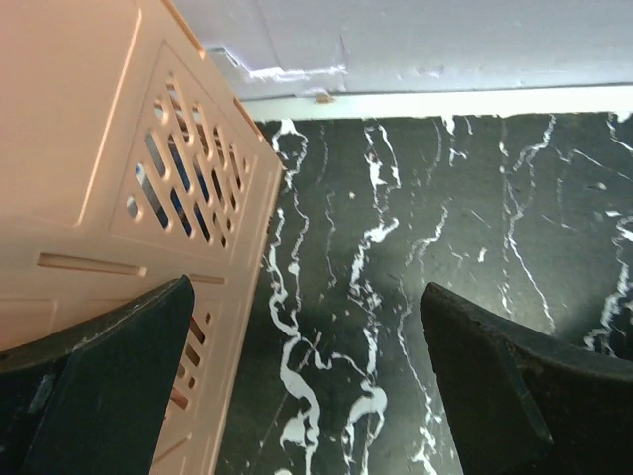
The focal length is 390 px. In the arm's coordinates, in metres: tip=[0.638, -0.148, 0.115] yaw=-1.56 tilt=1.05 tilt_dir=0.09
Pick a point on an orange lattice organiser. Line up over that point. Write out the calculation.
Orange lattice organiser: at (119, 188)
Going straight down, the gripper lands at: (327, 297)
Error right in the image ≈ -0.048 m
Error up in the image ≈ 0.027 m
Image right, in the arm's axes = (cos(yaw), sin(yaw)) = (cos(-1.56), sin(-1.56)) = (0.011, -1.000)
Image up, in the arm's axes = (-sin(yaw), cos(yaw)) = (1.000, 0.011)
Move = error right · image right + error up · image up = -0.048 · (0.011, -1.000) + 0.027 · (1.000, 0.011) = (0.026, 0.048) m
New position = tip + move = (0.638, -0.148) + (0.026, 0.048) = (0.664, -0.100) m
Length of the move = √(0.026² + 0.048²) = 0.055 m
Lined up before the move (within 0.02 m)? 0.055 ≥ 0.02, so no
